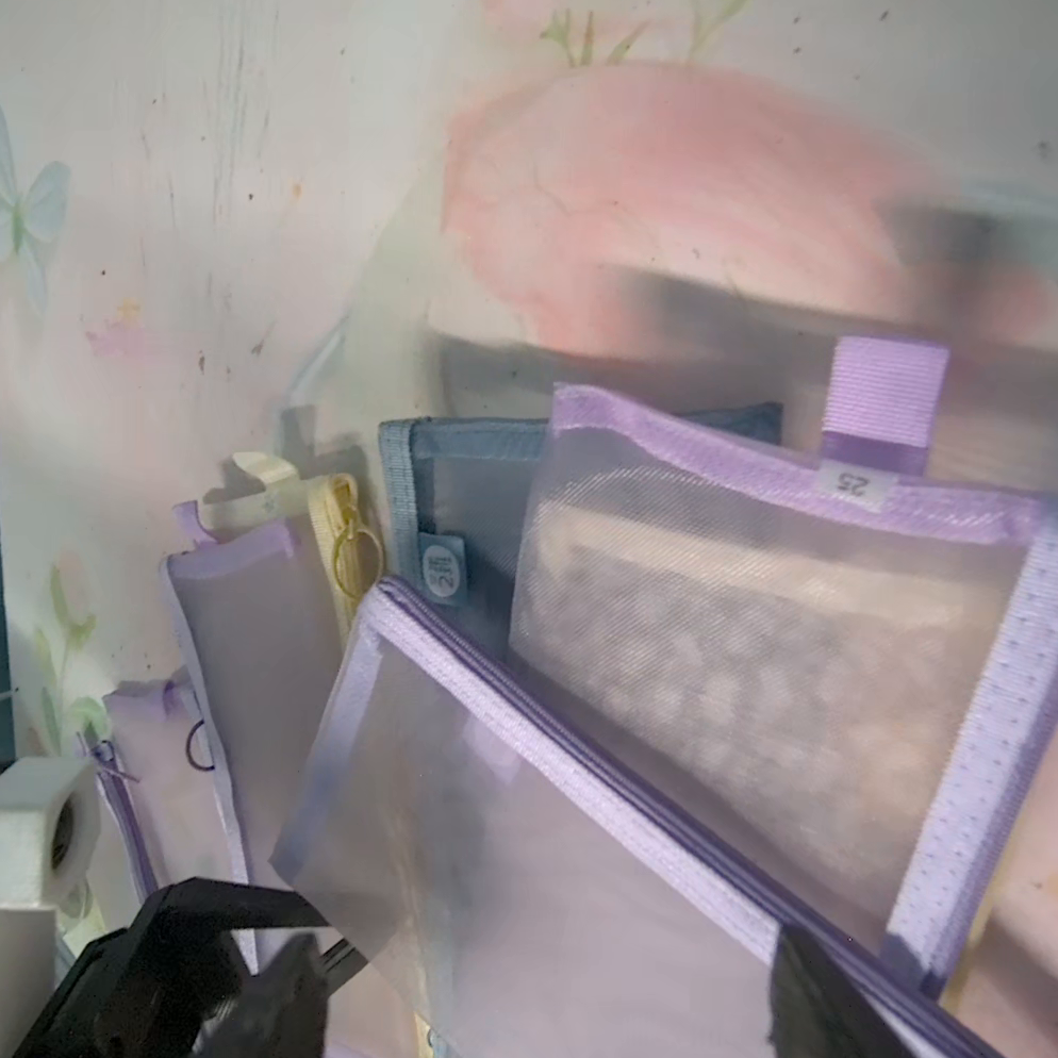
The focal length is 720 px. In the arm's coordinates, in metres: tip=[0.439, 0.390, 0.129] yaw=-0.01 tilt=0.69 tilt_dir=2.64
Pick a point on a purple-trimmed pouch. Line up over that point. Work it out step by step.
Purple-trimmed pouch: at (821, 635)
Spot straight below the gripper: (760, 728)
Offset right in the image: about 0.013 m
Offset up in the image: about 0.022 m
Image right, in the arm's axes = (cos(yaw), sin(yaw)) = (cos(-0.01), sin(-0.01)) = (1.000, -0.010)
Image up, in the arm's axes = (-sin(yaw), cos(yaw)) = (0.010, 1.000)
Move = offset right * image right + offset up * image up = 0.013 * (1.000, -0.010) + 0.022 * (0.010, 1.000) = (0.013, 0.022) m
Goal = tip + move = (0.439, 0.390) + (0.013, 0.022) = (0.452, 0.412) m
Length of the move = sqrt(0.013^2 + 0.022^2) = 0.026 m
Already lined up (within 0.02 m)? 0.026 >= 0.02, so no
